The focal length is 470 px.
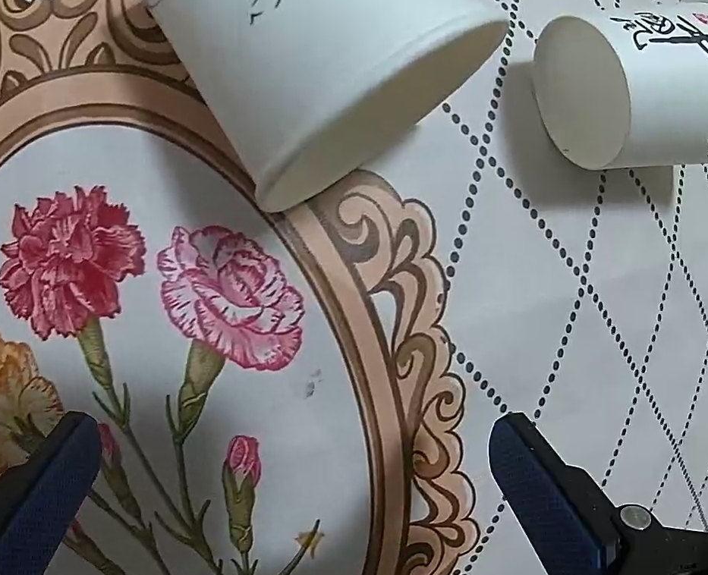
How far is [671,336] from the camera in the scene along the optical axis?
0.181 metres

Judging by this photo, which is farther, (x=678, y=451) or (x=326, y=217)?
(x=678, y=451)

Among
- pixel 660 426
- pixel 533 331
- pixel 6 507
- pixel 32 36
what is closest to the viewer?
pixel 6 507

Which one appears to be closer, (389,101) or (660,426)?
(389,101)

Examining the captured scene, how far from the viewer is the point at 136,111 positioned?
4.63 inches

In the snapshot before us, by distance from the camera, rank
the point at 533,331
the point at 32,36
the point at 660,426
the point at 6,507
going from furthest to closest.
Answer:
the point at 660,426 → the point at 533,331 → the point at 32,36 → the point at 6,507

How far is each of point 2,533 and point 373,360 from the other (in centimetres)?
10.9

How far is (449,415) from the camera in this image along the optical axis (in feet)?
0.487

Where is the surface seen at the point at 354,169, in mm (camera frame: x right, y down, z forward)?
(1, -35, 136)

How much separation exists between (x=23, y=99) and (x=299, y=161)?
0.098m

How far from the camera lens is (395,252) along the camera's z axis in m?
0.141

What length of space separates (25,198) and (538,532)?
0.526ft

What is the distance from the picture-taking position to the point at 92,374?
118 mm

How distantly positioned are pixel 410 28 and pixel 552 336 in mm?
125

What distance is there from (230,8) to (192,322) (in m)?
0.084

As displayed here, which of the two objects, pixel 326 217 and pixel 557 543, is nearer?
pixel 557 543

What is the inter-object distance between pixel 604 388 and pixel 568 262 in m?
0.055

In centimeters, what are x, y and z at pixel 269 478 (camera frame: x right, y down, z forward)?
(-2.5, 5.9, 13.4)

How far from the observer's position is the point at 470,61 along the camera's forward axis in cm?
9.4

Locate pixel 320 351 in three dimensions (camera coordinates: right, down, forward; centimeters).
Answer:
(-1.0, 1.9, 13.6)

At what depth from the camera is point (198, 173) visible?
0.124 meters

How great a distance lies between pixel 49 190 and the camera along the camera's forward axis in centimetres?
11.2

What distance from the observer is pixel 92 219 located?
11.6cm
